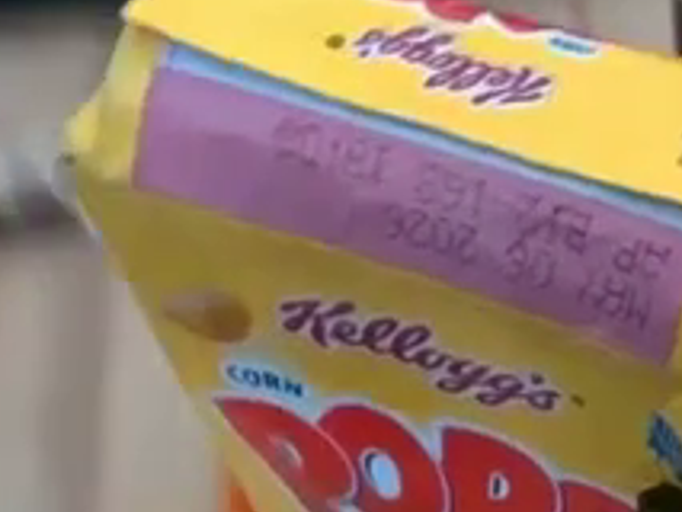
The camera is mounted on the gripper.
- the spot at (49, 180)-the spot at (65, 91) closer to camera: spot at (49, 180)
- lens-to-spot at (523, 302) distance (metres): 0.10
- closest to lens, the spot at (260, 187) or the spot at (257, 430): spot at (260, 187)
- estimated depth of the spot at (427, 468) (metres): 0.13
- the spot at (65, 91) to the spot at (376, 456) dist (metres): 0.48
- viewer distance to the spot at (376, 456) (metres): 0.13
